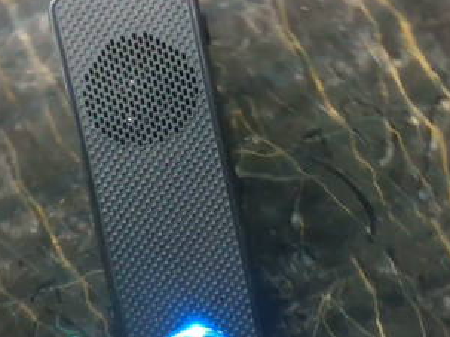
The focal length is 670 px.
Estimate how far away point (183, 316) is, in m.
0.23
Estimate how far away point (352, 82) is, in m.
0.31
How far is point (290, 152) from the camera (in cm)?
31.6
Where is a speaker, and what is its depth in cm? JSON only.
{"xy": [131, 31], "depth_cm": 22.8}
